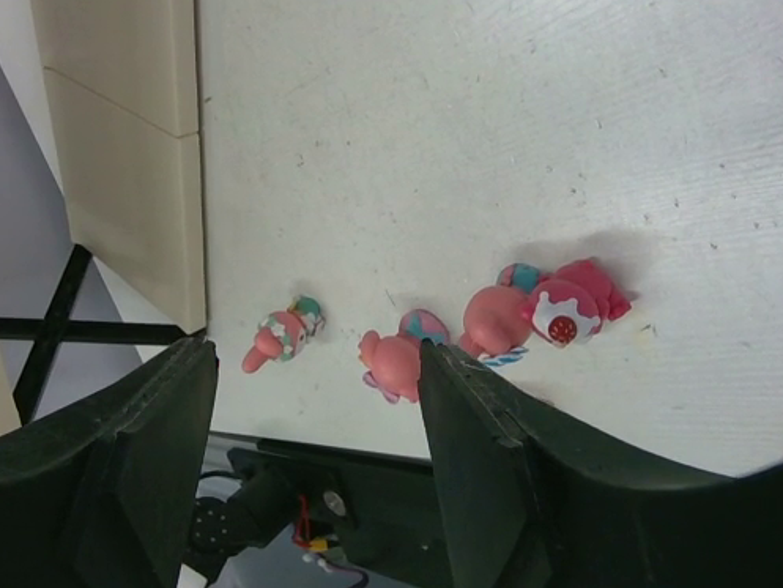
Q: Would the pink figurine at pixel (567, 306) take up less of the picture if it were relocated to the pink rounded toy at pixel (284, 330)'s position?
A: Yes
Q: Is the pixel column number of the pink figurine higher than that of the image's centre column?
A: Yes
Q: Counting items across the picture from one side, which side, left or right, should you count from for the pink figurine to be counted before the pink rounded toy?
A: Right
